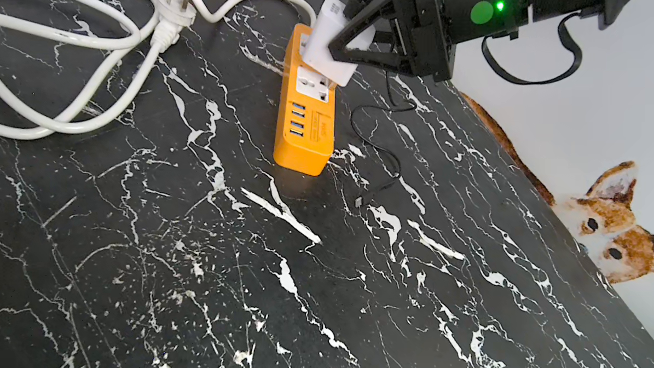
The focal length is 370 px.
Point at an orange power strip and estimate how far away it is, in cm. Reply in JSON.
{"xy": [309, 91], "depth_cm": 35.6}
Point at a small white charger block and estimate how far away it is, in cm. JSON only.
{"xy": [331, 22], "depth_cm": 30.2}
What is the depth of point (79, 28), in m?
0.31
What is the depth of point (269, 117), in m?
0.36
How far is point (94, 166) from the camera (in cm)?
27.2
